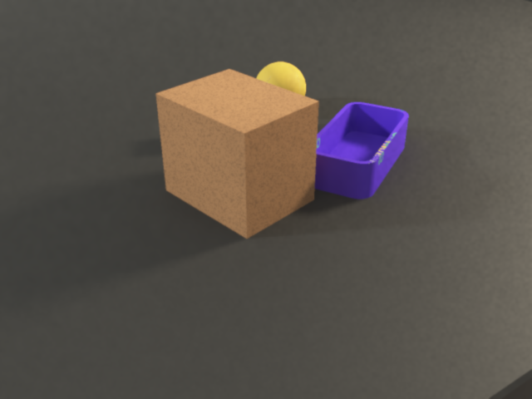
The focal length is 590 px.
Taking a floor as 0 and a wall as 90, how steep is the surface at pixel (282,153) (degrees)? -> 90 degrees
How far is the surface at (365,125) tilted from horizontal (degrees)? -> 90 degrees
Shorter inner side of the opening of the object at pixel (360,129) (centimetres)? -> 3.9 cm
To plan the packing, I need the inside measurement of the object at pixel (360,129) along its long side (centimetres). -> 8.1 cm
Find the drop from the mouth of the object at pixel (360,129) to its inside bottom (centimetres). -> 2.2 cm
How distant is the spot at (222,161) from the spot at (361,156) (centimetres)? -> 12.3 cm
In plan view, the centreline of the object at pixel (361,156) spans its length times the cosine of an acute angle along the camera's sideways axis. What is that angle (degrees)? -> 63 degrees
